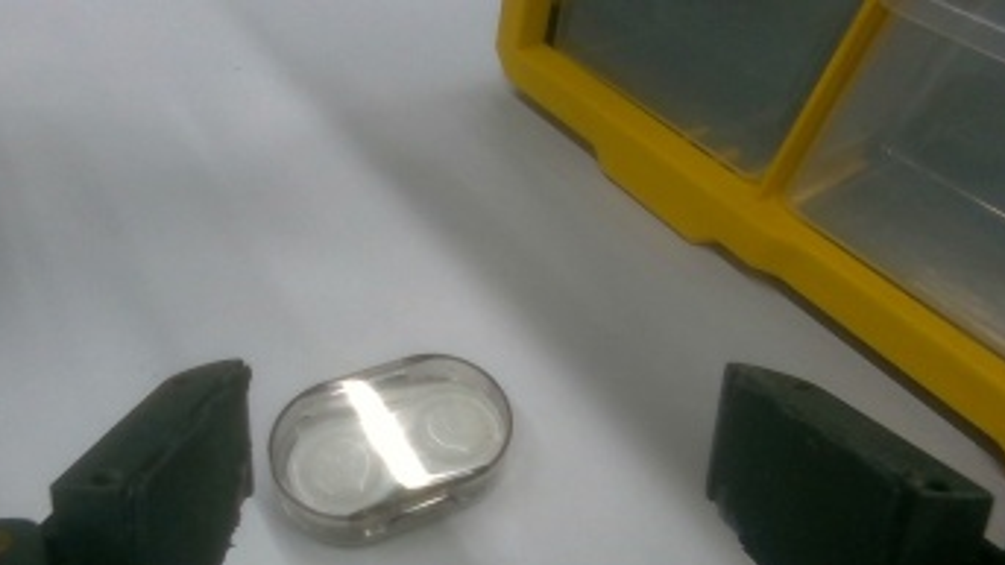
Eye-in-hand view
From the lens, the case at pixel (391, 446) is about six inches away.
